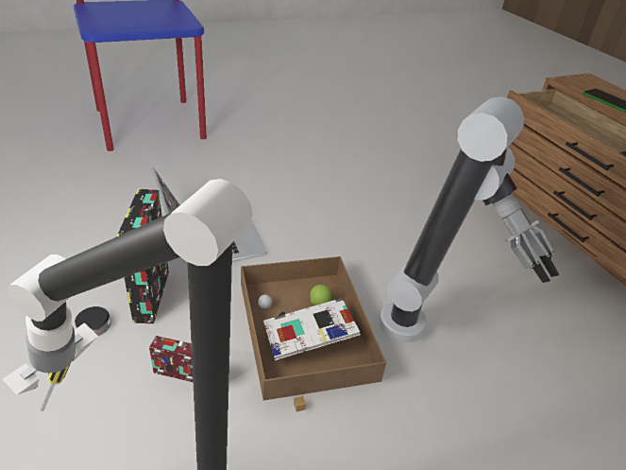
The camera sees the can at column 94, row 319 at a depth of one hundred thirty-four centimetres.
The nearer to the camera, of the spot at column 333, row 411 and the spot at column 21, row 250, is the spot at column 333, row 411.
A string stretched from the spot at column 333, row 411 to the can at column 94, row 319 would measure sixty-six centimetres.
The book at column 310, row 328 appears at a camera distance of one hundred thirty-five centimetres.
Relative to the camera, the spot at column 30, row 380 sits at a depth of seventy-five centimetres.
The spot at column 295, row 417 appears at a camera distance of one hundred twenty centimetres.
